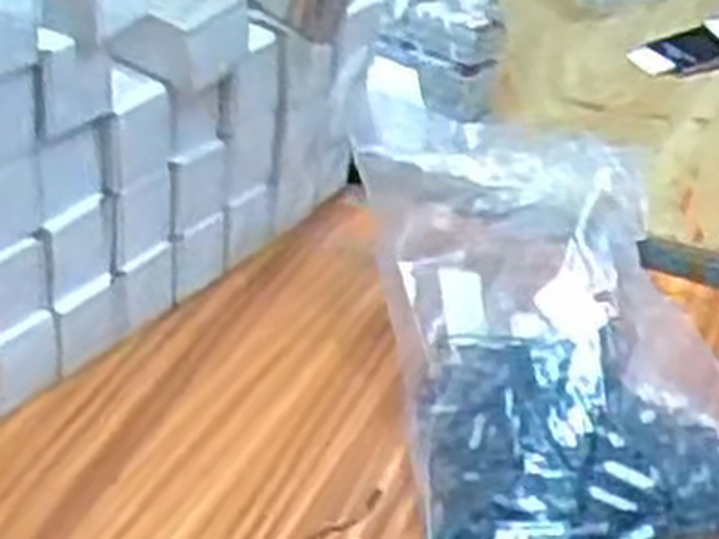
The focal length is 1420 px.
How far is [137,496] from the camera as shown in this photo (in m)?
0.647

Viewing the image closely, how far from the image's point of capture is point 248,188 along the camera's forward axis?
2.508 feet

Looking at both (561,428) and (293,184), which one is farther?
(293,184)

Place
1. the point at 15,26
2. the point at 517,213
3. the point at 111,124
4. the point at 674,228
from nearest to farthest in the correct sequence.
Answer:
the point at 15,26 < the point at 111,124 < the point at 517,213 < the point at 674,228

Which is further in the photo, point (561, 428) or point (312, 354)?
point (312, 354)

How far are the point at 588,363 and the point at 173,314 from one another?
22.8 cm

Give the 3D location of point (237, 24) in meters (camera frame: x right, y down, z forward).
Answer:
(-0.058, -0.118, 0.691)

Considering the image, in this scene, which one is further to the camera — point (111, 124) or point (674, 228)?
point (674, 228)

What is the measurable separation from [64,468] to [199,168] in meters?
0.166

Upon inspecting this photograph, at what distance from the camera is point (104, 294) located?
70.7 cm

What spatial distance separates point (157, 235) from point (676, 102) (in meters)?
0.433

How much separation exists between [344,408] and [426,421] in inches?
1.60

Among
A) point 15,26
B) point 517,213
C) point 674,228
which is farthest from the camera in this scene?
point 674,228

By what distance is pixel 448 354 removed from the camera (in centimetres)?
71.1

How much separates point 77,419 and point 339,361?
5.08 inches

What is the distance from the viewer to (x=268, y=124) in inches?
29.75

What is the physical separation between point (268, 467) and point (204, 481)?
0.098ft

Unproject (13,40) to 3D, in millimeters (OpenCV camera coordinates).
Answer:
(-139, -92, 588)

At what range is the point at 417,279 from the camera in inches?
27.16

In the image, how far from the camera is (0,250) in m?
0.639

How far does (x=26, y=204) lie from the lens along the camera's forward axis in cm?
64.7

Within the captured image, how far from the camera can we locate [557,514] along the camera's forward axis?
609 millimetres

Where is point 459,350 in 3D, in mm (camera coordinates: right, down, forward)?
(50, 41, 715)
